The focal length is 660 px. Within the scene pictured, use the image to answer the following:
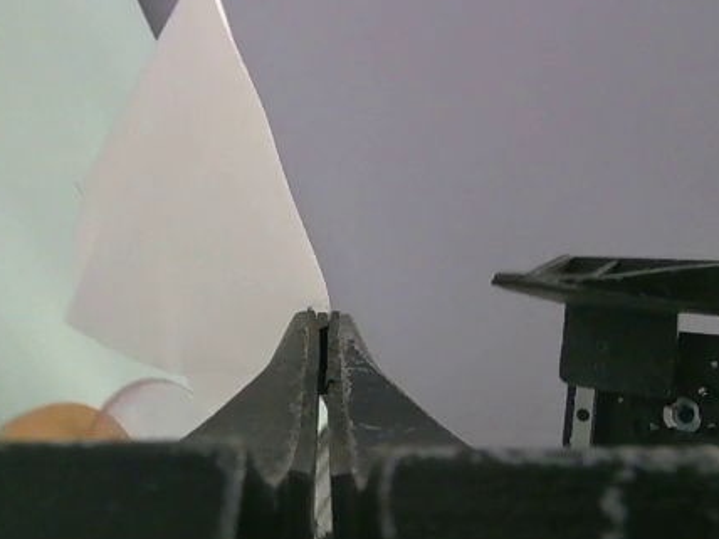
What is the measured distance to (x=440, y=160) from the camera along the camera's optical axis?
83.6 centimetres

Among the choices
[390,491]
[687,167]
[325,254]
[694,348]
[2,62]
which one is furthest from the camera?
[325,254]

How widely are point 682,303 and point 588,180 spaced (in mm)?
554

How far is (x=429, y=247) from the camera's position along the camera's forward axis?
875 millimetres

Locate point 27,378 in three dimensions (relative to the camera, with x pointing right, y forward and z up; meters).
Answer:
(-0.269, 0.523, -0.088)

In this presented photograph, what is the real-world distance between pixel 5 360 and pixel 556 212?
0.62 m

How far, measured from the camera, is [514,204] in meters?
0.82

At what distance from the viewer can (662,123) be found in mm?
745

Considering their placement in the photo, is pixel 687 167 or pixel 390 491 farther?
pixel 687 167

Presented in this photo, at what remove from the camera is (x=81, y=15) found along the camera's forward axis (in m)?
0.72

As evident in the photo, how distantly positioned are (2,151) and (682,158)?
70.9cm

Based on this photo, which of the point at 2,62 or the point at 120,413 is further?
the point at 2,62

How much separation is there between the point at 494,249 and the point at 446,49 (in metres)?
0.26

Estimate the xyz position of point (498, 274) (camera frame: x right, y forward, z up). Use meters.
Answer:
(0.057, 0.273, -0.002)

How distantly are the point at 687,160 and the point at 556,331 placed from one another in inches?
10.14

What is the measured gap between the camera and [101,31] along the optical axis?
2.434 ft

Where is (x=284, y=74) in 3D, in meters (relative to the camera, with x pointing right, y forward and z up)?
(-0.100, 0.866, 0.261)

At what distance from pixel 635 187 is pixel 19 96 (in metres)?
0.67

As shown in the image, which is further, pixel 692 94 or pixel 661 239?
pixel 661 239

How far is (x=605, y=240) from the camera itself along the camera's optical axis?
803mm

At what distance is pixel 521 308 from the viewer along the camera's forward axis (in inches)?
33.85

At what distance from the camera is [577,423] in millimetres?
314

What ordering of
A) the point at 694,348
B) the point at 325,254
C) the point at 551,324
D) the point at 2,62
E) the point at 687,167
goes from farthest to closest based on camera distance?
1. the point at 325,254
2. the point at 551,324
3. the point at 687,167
4. the point at 2,62
5. the point at 694,348
